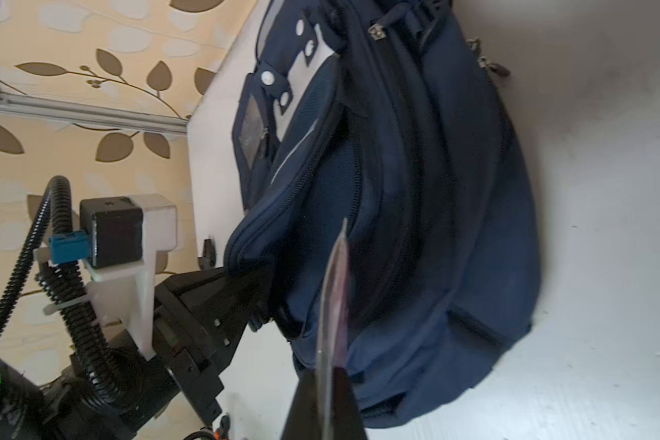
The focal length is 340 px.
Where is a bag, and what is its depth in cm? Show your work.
Position in the image: (375, 135)
Edges: (242, 220), (502, 109)
Span in pixels = √((502 - 242)² + (220 - 109)²) = 283 px
Actual span ≈ 20.1 cm
Distance = focal length × actual span / span in pixels = 340 × 20.1 / 283 = 24.1 cm
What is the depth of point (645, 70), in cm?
20.0
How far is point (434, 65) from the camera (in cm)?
24.8
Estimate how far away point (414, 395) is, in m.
0.255
